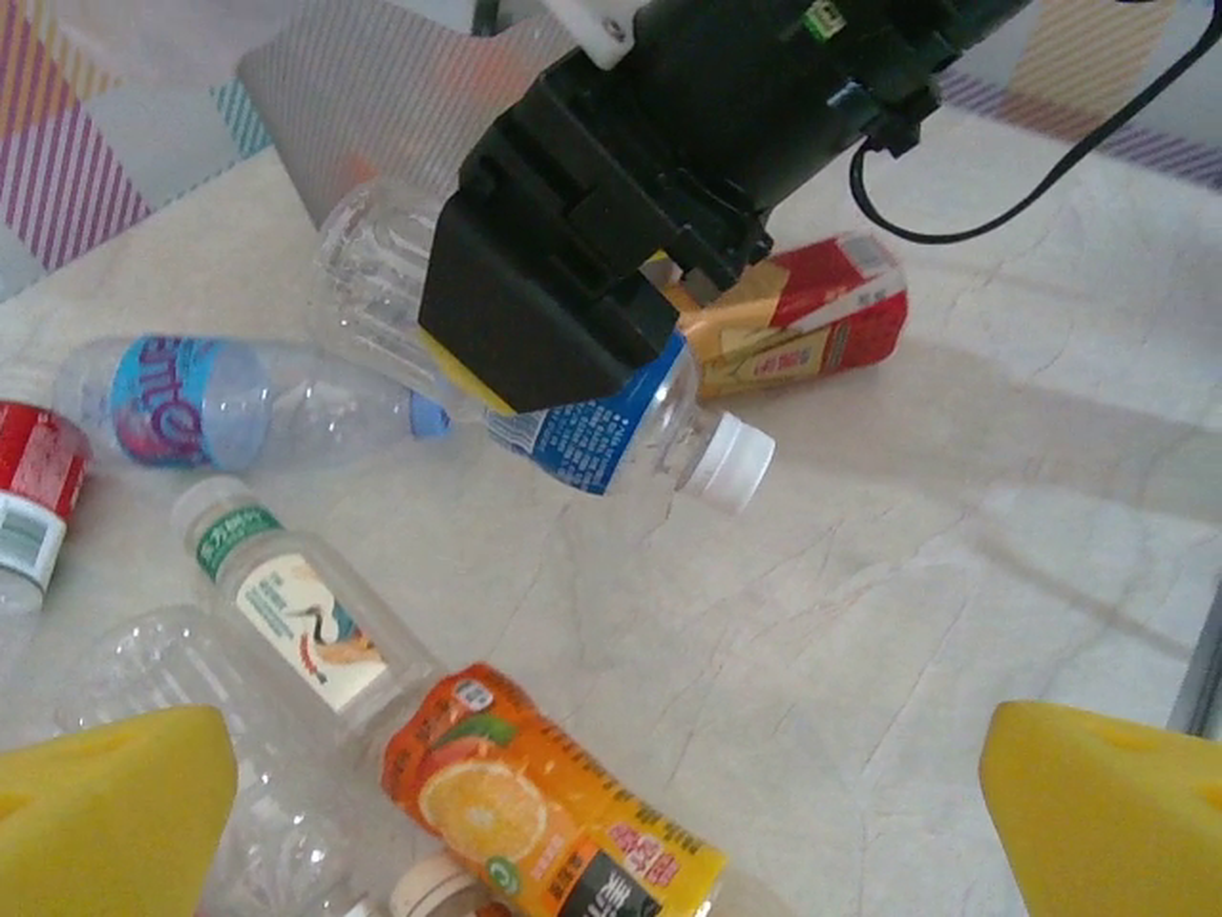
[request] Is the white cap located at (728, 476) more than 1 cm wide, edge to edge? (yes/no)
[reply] yes
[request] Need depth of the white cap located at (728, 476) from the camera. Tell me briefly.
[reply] It's about 24.1 cm away.
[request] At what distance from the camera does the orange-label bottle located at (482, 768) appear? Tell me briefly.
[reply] Its depth is about 26.7 cm.
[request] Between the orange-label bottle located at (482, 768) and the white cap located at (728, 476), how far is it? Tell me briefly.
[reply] Roughly 13.6 cm.
